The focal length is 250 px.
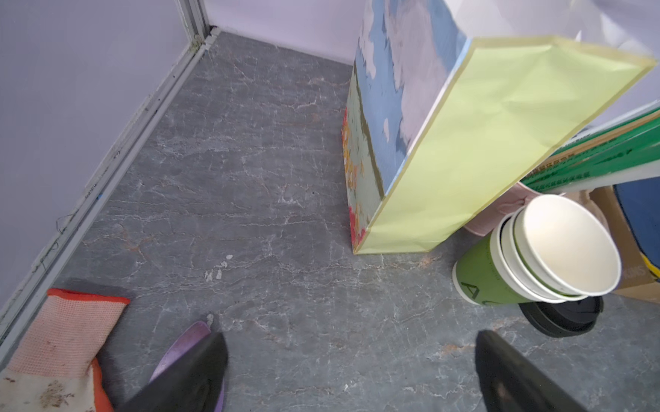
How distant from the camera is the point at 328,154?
0.407 meters

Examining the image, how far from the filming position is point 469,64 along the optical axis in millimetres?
112

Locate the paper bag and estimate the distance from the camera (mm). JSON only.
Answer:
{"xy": [468, 145], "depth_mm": 165}

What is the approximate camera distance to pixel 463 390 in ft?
0.917

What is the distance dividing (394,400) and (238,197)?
0.294m

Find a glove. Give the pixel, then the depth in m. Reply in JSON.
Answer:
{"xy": [58, 353], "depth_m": 0.249}

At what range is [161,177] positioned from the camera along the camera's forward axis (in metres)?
0.356

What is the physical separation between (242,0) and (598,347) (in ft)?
2.532

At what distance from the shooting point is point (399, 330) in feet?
0.985

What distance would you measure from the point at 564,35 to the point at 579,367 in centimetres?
36.7

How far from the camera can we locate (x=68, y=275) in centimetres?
29.2

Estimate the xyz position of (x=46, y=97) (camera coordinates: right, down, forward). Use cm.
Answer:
(-32.9, -11.9, 31.6)

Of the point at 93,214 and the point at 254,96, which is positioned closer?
the point at 93,214

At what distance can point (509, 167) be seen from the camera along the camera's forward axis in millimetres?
186

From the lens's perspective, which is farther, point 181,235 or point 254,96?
point 254,96

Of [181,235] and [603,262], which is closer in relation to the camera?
[603,262]

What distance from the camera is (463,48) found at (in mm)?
105

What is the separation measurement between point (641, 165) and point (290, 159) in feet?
1.232

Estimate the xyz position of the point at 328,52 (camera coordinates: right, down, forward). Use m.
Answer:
(-0.001, -0.299, 0.527)
